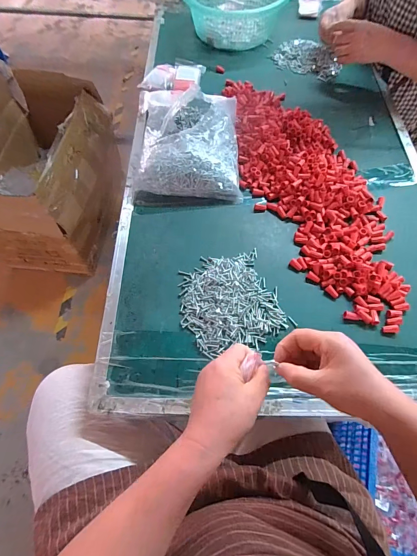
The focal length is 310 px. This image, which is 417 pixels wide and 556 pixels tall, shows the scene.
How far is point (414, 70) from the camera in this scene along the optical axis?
2.410 feet

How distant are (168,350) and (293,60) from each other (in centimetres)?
80.3

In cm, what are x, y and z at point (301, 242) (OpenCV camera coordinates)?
(16.5, -6.4, 55.2)

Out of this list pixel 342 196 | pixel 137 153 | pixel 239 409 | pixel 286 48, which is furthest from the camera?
pixel 286 48

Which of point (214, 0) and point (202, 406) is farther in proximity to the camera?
point (214, 0)

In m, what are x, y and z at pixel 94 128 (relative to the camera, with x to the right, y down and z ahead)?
(-0.455, -0.596, 1.239)

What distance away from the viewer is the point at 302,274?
53.4 centimetres

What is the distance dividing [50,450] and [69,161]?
3.124 feet

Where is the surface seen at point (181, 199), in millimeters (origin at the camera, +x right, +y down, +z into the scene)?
(-54, -156, 616)

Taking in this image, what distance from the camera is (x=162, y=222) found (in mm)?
579

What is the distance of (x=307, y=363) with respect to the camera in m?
0.328

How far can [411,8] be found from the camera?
2.243 feet

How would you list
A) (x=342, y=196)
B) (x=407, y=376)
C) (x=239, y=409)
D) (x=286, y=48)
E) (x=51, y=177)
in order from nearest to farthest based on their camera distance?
(x=239, y=409) → (x=407, y=376) → (x=342, y=196) → (x=286, y=48) → (x=51, y=177)

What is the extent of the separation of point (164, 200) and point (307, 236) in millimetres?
280

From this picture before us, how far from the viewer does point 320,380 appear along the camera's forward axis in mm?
307

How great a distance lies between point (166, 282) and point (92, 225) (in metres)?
0.868

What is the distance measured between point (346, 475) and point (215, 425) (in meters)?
0.273

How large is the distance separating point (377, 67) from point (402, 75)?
0.063 m

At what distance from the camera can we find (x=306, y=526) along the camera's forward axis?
0.354 metres

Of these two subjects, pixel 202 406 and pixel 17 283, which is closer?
pixel 202 406

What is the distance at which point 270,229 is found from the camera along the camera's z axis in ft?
1.894

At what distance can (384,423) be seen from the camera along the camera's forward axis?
0.286m

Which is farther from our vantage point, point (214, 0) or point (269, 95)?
point (214, 0)
